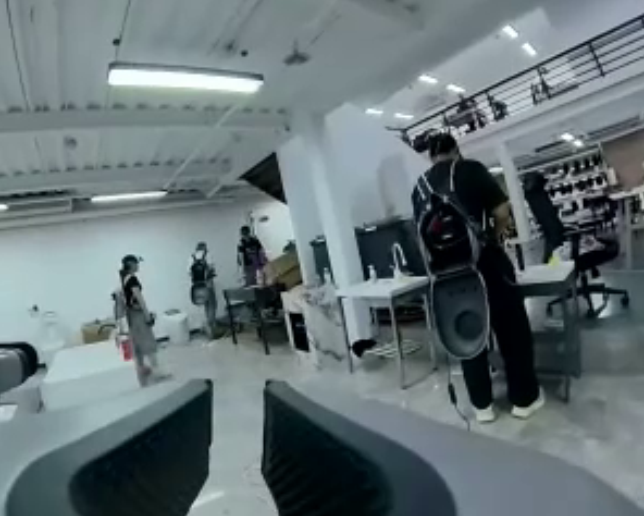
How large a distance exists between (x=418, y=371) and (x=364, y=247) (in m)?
1.362

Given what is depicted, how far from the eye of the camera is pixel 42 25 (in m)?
1.233

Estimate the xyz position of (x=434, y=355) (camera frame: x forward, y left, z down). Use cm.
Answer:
(288.1, -98.8, 84.6)

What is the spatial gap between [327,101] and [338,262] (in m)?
1.709

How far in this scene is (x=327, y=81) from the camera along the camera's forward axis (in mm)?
3174

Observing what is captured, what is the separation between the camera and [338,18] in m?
2.204

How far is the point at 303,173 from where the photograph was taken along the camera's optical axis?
164.34 inches

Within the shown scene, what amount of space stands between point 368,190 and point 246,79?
2907mm

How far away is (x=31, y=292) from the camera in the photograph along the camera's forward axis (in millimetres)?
4062

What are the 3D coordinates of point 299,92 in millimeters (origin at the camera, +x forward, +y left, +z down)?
(3318, 189, -1785)

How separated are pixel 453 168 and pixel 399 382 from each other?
1.780 meters

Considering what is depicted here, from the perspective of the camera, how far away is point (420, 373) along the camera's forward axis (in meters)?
2.841

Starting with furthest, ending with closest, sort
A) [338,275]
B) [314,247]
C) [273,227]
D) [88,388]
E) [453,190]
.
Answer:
[273,227] → [314,247] → [338,275] → [88,388] → [453,190]

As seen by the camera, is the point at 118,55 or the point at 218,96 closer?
the point at 118,55

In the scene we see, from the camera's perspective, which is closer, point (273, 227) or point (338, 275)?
point (338, 275)

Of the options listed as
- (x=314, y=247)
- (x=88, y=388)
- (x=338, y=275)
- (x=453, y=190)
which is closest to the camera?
(x=453, y=190)

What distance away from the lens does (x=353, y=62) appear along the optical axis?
2879mm

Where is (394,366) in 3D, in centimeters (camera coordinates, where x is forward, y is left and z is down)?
(311.7, -70.3, 101.7)

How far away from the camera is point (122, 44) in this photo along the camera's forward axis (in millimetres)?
1730

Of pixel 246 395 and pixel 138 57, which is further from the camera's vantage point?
pixel 246 395

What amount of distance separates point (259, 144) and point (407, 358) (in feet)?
10.793

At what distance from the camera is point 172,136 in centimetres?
354.7

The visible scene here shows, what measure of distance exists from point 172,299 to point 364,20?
4.955 metres
